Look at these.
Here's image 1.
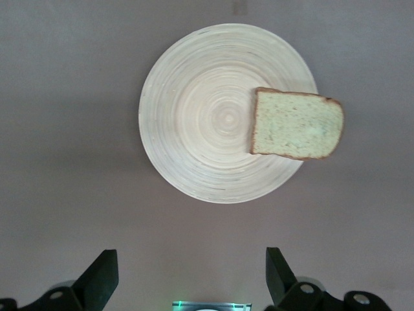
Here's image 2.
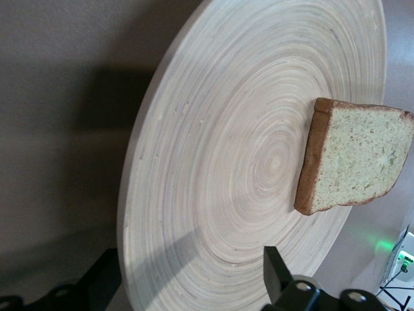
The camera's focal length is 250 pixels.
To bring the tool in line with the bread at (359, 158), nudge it right.
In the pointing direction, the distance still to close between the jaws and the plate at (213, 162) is 7 mm.
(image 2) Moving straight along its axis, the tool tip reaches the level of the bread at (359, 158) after 95 mm.
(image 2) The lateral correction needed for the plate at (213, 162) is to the right.
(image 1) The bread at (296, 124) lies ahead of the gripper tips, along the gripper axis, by 260 mm.
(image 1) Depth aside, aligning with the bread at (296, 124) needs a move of 154 mm to the right and 95 mm up.
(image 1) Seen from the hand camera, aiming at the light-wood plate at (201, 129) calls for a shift up.
